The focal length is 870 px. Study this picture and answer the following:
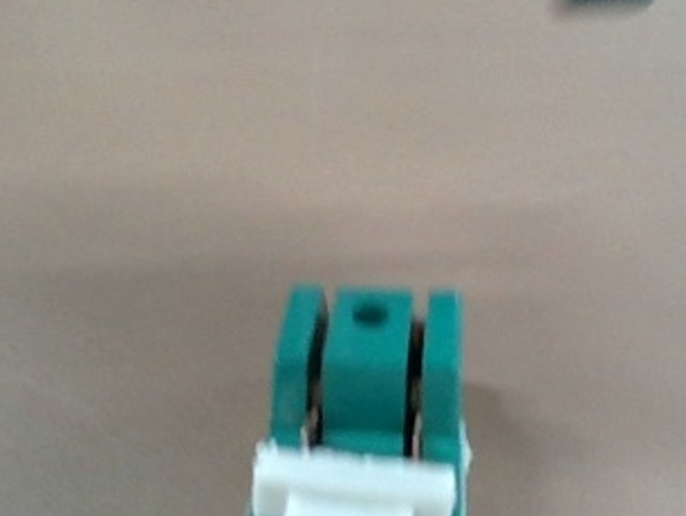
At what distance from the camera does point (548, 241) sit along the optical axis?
303 mm

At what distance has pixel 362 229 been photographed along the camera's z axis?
12.33 inches

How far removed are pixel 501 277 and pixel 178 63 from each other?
22.6 cm

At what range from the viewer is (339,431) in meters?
0.19

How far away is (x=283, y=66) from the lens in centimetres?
43.4

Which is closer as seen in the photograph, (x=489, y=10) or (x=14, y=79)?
(x=14, y=79)

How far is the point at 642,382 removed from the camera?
0.24 m

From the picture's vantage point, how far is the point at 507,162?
1.145ft

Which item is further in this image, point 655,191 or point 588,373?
point 655,191

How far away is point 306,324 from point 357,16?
323mm

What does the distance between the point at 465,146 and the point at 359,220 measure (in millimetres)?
69

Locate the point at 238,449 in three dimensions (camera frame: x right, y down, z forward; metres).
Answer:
(-0.028, 0.051, 0.228)

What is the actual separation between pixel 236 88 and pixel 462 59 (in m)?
0.11

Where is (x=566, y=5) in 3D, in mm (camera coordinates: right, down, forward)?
(121, -135, 485)

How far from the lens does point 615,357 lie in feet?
0.82

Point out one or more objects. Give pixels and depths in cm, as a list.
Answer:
- toggle (348, 510): 15.3 cm

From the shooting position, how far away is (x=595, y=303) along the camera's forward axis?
0.27 metres

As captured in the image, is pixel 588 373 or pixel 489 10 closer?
pixel 588 373
